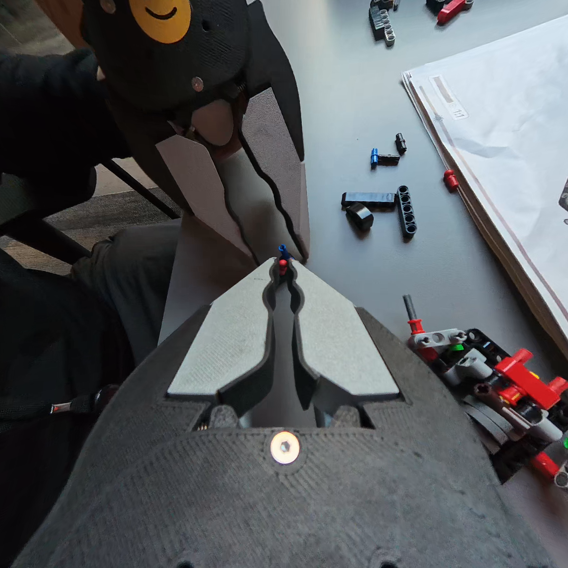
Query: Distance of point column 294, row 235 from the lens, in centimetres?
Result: I'd say 16.2 centimetres.
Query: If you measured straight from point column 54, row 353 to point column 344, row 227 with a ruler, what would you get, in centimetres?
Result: I'd say 30.5 centimetres.
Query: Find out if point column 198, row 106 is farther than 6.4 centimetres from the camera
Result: yes
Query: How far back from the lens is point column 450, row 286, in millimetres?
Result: 152 millimetres, roughly.
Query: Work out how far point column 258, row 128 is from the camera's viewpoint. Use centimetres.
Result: It's roughly 13.3 centimetres from the lens.
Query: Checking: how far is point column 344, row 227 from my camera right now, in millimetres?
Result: Roughly 182 millimetres.
